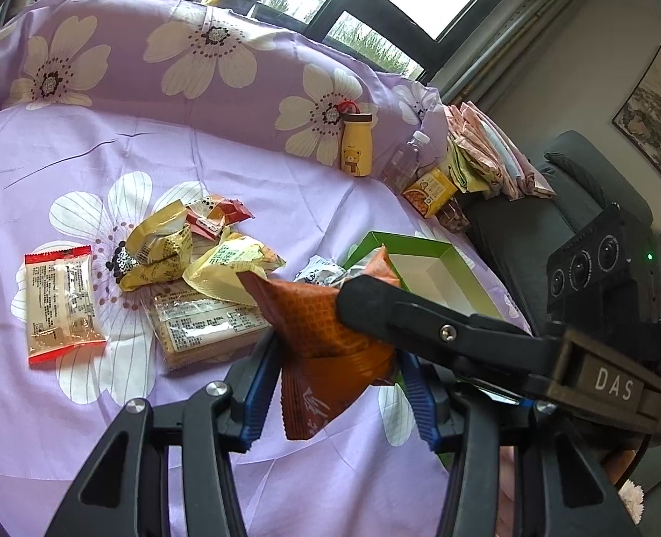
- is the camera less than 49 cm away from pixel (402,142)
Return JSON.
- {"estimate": false}
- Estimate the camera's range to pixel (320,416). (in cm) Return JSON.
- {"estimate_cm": 10.8}
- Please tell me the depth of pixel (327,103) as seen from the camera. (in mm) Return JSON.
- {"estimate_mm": 525}
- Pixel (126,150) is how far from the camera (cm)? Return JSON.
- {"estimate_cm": 27.5}
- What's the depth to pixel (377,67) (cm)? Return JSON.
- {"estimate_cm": 116.7}
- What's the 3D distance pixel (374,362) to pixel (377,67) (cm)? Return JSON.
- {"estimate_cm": 150.5}
